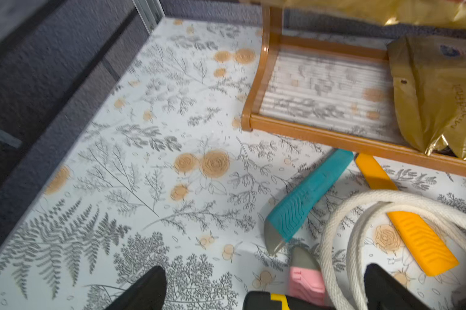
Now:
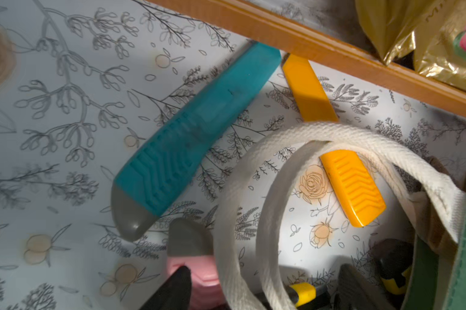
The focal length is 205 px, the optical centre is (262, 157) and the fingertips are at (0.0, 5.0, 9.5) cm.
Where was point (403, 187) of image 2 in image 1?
out of view
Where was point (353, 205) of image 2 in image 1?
[423, 255]
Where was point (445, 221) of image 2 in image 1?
out of view
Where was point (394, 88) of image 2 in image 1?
[447, 171]
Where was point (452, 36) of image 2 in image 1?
out of view
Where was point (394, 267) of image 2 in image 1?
out of view
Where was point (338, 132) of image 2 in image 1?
[395, 195]
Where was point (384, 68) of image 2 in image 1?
[429, 157]
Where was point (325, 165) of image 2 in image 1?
[395, 224]
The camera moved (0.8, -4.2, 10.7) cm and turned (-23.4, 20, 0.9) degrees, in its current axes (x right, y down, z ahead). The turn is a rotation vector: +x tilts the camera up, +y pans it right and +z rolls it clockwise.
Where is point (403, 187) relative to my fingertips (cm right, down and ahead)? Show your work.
Same point in image 1: out of view, so can't triangulate
Depth by eye ≈ 16.9 cm
Right of the camera ≈ 11.6 cm
Down from the camera ≈ 2.3 cm
From the fingertips = (right, down, depth) - fingertips = (11.6, 2.3, 16.9) - (0.0, 5.0, 9.5) = (11.6, -2.7, 7.4) cm
Between the fingers? no
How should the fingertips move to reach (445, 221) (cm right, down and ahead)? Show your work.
Same point in image 1: out of view, so can't triangulate
Depth by eye ≈ 13.6 cm
Right of the camera ≈ 12.1 cm
Down from the camera ≈ 3.9 cm
From the fingertips = (right, down, depth) - fingertips = (12.1, 3.9, 13.6) - (0.0, 5.0, 9.5) = (12.1, -1.1, 4.1) cm
Between the fingers? no
